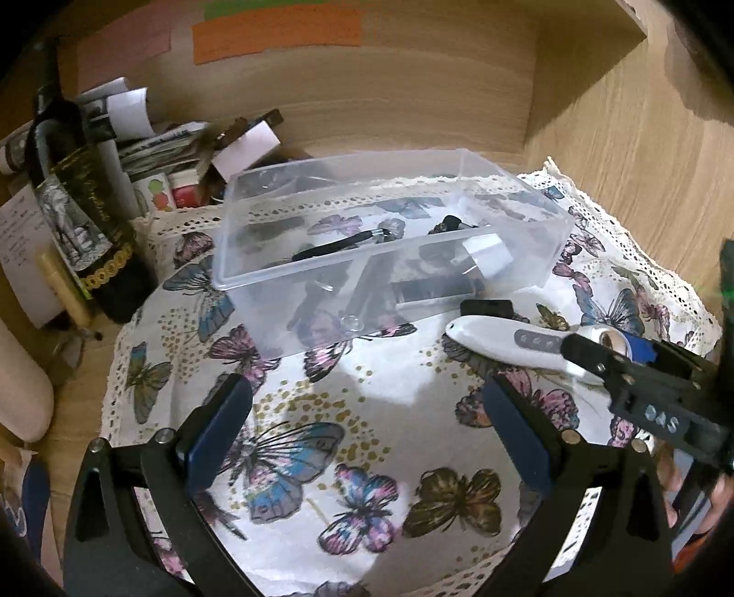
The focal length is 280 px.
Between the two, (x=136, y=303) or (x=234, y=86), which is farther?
(x=234, y=86)

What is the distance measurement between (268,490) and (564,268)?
32.4 cm

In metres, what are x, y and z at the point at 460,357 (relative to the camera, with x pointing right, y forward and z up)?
(0.062, 0.177, -0.040)

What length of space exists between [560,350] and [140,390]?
0.294 m

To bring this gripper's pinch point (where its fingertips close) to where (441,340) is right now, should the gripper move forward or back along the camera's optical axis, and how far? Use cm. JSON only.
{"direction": "forward", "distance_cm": 5.6}

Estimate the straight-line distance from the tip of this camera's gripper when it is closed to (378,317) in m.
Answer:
0.055

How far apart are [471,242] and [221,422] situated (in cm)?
15.5

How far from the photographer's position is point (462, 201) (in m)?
0.317

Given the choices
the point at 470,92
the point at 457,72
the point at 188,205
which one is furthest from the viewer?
the point at 470,92

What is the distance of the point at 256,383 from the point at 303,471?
6.3 cm

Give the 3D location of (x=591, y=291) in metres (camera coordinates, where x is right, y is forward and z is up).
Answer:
(0.234, 0.226, 0.005)

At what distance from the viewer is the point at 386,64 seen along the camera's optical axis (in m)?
0.279

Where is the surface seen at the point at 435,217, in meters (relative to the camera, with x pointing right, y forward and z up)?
(0.079, 0.310, 0.091)

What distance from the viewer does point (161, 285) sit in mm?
208

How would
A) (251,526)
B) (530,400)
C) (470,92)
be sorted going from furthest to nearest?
(470,92) → (530,400) → (251,526)

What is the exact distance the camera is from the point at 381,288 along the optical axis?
0.526 ft

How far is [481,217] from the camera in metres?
0.291

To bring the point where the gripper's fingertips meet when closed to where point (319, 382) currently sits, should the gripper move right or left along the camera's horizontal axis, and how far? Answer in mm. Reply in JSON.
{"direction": "left", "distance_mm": 28}

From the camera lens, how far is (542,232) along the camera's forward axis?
0.177 meters

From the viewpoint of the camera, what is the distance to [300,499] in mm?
115

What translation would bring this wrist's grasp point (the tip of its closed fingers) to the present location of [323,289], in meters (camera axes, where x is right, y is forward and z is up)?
(-0.022, 0.015, 0.038)

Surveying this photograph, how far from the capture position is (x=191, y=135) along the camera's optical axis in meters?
0.189

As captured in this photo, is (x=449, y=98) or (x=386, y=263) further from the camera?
(x=449, y=98)

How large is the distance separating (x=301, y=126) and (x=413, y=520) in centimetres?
40.6

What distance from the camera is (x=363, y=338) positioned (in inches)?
7.40

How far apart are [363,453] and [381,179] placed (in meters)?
0.274

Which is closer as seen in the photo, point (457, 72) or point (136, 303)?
point (136, 303)
